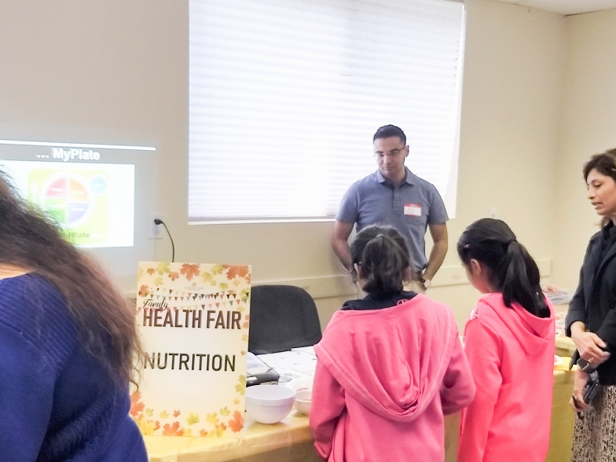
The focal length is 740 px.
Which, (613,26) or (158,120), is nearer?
(158,120)

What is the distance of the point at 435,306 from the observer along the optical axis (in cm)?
191

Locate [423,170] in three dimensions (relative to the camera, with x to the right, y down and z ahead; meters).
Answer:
(0.68, -0.36, 4.39)

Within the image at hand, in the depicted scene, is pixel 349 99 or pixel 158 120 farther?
pixel 349 99

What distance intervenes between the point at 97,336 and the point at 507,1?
4.07m

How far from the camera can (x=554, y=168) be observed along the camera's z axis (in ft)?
16.4

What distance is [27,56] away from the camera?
9.87 ft

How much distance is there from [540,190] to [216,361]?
360cm

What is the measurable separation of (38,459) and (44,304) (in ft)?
0.73

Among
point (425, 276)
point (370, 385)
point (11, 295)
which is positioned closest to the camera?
point (11, 295)

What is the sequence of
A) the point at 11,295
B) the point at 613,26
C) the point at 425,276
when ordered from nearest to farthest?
the point at 11,295, the point at 425,276, the point at 613,26

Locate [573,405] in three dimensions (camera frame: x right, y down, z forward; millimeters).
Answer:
(878, 578, 2378)

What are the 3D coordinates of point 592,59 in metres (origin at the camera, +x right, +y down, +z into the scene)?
(1.84, -1.11, 4.77)

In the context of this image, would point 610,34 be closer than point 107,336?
No

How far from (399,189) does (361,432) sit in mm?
2195

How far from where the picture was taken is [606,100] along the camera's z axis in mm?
4700

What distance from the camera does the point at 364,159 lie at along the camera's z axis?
4147 millimetres

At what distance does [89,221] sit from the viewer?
10.5 feet

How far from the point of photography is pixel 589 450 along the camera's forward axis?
2.40 metres

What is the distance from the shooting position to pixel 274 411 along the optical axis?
1913 millimetres

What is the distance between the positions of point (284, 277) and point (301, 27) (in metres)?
1.27

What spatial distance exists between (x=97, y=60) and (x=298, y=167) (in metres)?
1.16

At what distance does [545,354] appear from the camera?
85.3 inches
